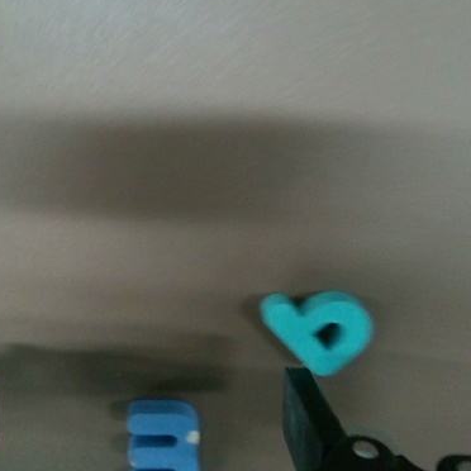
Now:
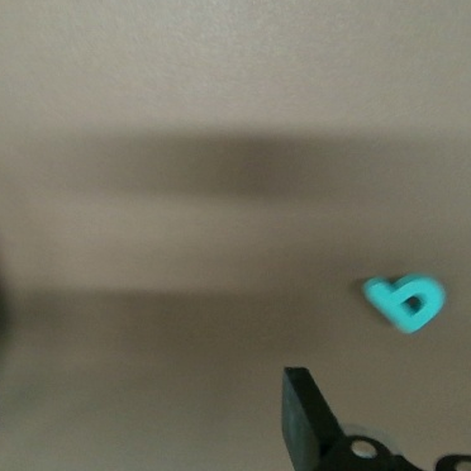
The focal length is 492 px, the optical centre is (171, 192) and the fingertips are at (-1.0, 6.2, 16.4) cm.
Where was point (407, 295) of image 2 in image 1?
[320, 322]
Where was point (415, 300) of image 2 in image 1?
[332, 329]
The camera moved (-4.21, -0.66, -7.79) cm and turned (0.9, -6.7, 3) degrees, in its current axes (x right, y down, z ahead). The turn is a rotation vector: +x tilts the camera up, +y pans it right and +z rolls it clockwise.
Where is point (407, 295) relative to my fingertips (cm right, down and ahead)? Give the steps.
In image 1: (320, 322)
Lens distortion: small
With the camera's turn undone = (320, 322) rotated by (-0.9, 6.7, -3) degrees = (394, 326)
Parallax in y = 326 − 295 = 31 px
Pixels from centre = 326 − 192 = 134 px
Depth = (focal length × move down − pixels from centre × move ahead) ÷ parallax = (492 × (-0.66) − 134 × (-7.79)) ÷ 31 = (-324.72 − (-1043.86)) ÷ 31 = 719.14 ÷ 31 = 23.2 cm
Right of the camera = (x − centre x) × depth ÷ focal length = (407 − 171) × 23.2 ÷ 492 = 11.1 cm
Down from the camera = (y − centre y) × depth ÷ focal length = (295 − 192) × 23.2 ÷ 492 = 4.9 cm
From the fingertips = (right, down, depth) − fingertips = (11.1, 4.9, 23.2) − (-1.0, 6.2, 16.4) = (12.1, -1.3, 6.8) cm
Between the fingers? no
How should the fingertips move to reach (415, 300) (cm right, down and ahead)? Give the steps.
In image 1: (332, 329)
Lens distortion: small
With the camera's turn undone = (332, 329) rotated by (-0.9, 6.7, -3) degrees = (407, 334)
Parallax in y = 334 − 300 = 34 px
Pixels from centre = 334 − 192 = 142 px
Depth = (focal length × move down − pixels from centre × move ahead) ÷ parallax = (492 × (-0.66) − 142 × (-7.79)) ÷ 34 = (-324.72 − (-1106.18)) ÷ 34 = 781.46 ÷ 34 = 23.0 cm
Right of the camera = (x − centre x) × depth ÷ focal length = (415 − 171) × 23.0 ÷ 492 = 11.4 cm
Down from the camera = (y − centre y) × depth ÷ focal length = (300 − 192) × 23.0 ÷ 492 = 5.0 cm
From the fingertips = (right, down, depth) − fingertips = (11.4, 5.0, 23.0) − (-1.0, 6.2, 16.4) = (12.4, -1.2, 6.6) cm
Between the fingers? no
